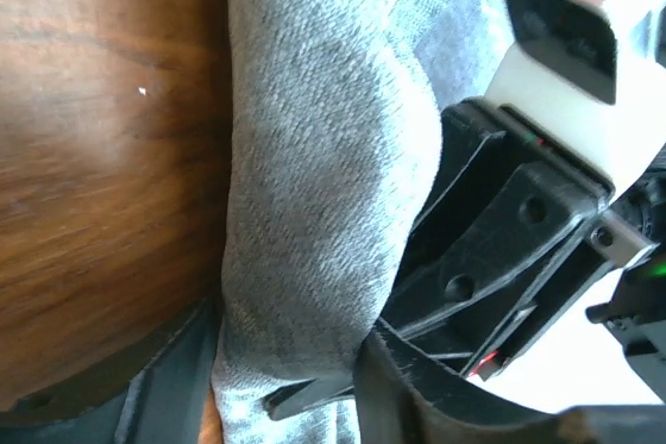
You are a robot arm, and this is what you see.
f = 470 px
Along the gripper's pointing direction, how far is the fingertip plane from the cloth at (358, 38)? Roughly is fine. 18 millimetres.
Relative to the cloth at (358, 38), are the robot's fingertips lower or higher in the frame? Lower.
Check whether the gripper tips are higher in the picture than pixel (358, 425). Yes.
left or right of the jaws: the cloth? Right.
